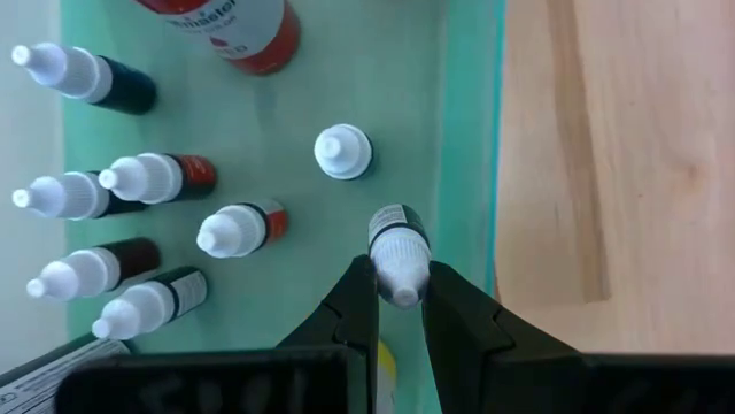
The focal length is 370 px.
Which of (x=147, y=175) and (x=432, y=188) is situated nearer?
(x=147, y=175)

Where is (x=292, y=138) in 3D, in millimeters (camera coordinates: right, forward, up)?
(-33, 154, 30)

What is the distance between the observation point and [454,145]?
0.148m

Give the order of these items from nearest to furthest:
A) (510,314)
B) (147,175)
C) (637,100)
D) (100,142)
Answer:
(510,314)
(147,175)
(637,100)
(100,142)

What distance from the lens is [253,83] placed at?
154 mm

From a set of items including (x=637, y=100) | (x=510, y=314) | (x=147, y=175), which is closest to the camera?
(x=510, y=314)

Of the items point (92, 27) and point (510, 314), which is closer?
point (510, 314)

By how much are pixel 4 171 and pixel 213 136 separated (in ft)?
0.333

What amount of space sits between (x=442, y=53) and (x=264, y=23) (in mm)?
68

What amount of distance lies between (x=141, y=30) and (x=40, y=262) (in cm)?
11.5

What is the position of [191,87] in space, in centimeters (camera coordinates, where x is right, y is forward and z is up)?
(-7.6, 15.7, 5.2)

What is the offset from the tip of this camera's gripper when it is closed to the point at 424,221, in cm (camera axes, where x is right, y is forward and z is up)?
(1.2, 4.2, 1.5)

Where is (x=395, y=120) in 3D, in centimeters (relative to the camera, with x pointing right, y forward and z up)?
(1.0, 15.0, 3.6)

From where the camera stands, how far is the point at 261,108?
155mm

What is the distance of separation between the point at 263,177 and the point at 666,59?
163mm

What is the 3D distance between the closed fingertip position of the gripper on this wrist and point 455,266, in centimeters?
4.9

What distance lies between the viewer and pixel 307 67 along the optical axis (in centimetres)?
15.1

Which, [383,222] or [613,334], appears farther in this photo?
[613,334]

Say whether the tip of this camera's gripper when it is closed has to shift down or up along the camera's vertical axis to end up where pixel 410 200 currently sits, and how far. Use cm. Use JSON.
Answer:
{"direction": "up", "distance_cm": 2.3}

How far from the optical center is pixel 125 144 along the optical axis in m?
0.161

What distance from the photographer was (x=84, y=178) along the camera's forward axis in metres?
0.131

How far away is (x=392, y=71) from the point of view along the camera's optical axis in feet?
0.487

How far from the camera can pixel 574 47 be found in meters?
0.141

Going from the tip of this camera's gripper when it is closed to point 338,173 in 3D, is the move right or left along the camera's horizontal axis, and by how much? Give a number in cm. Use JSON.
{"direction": "left", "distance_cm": 2.0}

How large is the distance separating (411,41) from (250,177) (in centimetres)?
8.6

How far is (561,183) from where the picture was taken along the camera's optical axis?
0.477 feet
